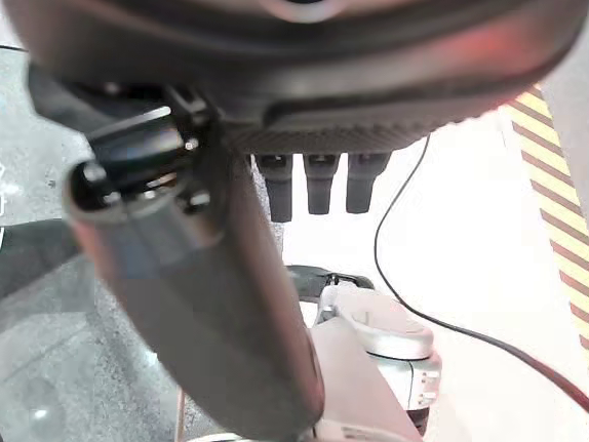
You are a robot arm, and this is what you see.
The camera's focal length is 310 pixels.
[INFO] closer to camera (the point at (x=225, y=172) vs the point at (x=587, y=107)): the point at (x=225, y=172)
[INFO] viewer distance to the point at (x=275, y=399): 8.7 cm
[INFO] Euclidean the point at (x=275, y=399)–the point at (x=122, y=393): 86.8 cm
